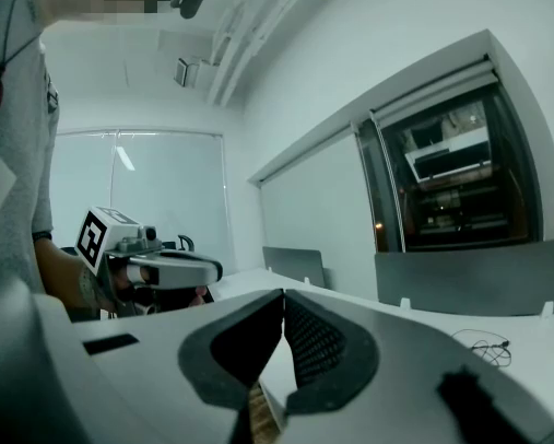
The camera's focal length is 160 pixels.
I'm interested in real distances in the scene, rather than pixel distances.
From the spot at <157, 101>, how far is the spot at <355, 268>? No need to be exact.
The Euclidean distance from the spot at <157, 101> to the spot at <355, 268> measures 254 cm.
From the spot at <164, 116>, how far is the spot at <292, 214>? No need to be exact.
The Euclidean distance from the spot at <164, 116> to the spot at <292, 214> measures 177 cm.
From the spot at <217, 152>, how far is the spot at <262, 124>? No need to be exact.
The Euclidean distance from the spot at <217, 152> to the spot at <262, 124> measures 62 cm.
